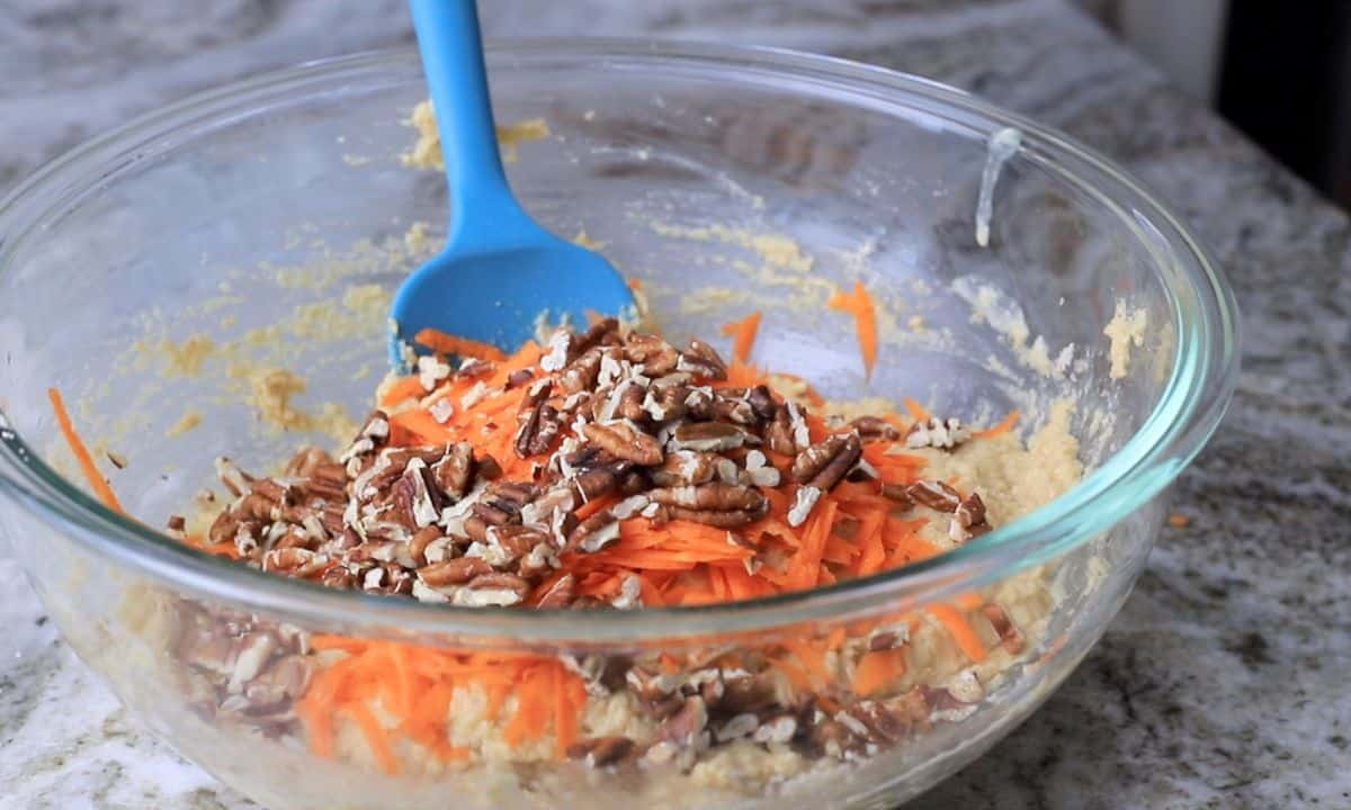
> Roughly how much farther back than the food inside bowl at (617, 529) is the spatula head at (504, 291) in cm?
11.7
> How far into the scene is the nut pile at (542, 515), counting from the camera in cm?
44.2
> Checking: how far is the shredded carrot at (82, 452) from my camera right now in cm?
48.5
> What's the as-the-crow-flies distance from the chopped pecan at (712, 504) to the nut pile at (542, 515) in cm?
3.3
